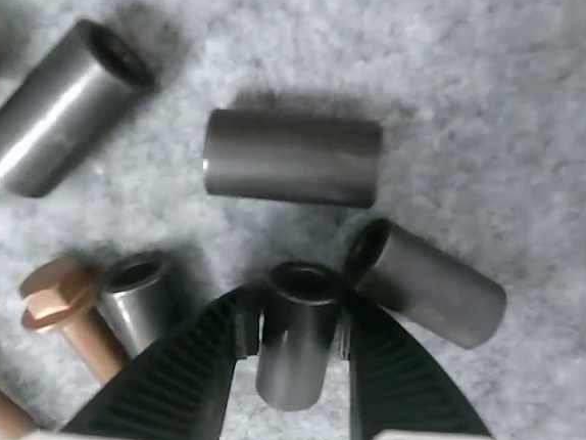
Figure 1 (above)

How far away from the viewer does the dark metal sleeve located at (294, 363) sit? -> approximately 10.7 cm
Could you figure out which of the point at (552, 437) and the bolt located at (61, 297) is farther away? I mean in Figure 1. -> the point at (552, 437)
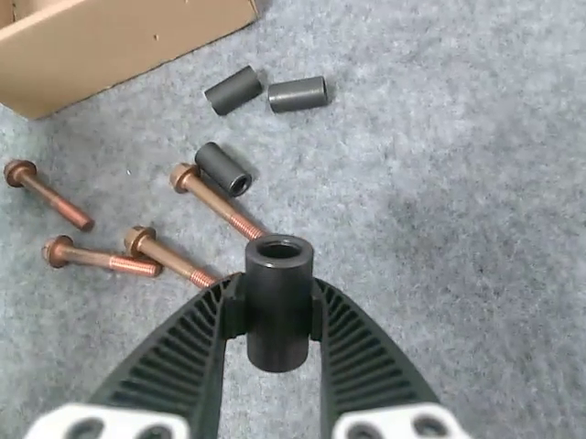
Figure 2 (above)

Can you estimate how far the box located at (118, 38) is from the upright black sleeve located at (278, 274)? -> approximately 23.3 cm
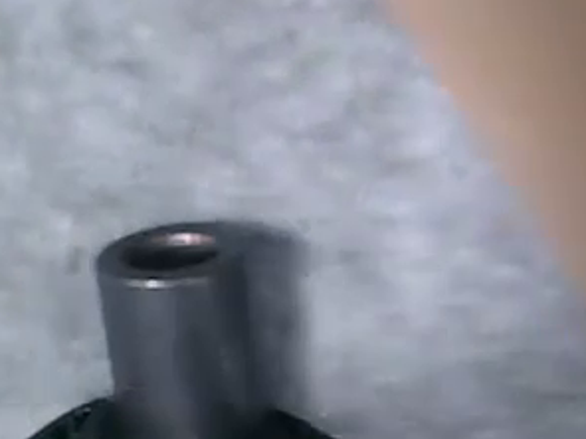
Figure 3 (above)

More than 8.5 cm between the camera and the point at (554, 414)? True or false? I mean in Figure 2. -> true
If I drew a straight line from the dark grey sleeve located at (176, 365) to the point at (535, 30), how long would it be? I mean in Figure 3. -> approximately 5.7 cm
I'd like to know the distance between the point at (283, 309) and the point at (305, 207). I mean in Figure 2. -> approximately 13.5 cm
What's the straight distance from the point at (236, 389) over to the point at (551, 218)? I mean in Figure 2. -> approximately 18.9 cm
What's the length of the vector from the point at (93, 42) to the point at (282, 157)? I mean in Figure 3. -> approximately 2.6 cm
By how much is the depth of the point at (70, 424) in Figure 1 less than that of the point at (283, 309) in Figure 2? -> 3.4 cm
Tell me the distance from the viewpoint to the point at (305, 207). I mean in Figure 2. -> approximately 24.5 cm
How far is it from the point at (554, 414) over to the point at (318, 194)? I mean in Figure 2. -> approximately 16.0 cm
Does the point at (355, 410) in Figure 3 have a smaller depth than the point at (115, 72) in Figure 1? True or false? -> false
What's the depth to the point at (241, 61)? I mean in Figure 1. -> approximately 9.7 cm
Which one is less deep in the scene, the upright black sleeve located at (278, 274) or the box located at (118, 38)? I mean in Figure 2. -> the upright black sleeve
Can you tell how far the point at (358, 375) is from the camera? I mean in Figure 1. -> approximately 9.4 cm
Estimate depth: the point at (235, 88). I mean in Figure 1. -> approximately 9.9 cm
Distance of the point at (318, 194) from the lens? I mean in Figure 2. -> approximately 24.6 cm
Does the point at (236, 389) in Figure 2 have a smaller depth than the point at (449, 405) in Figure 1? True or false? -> false
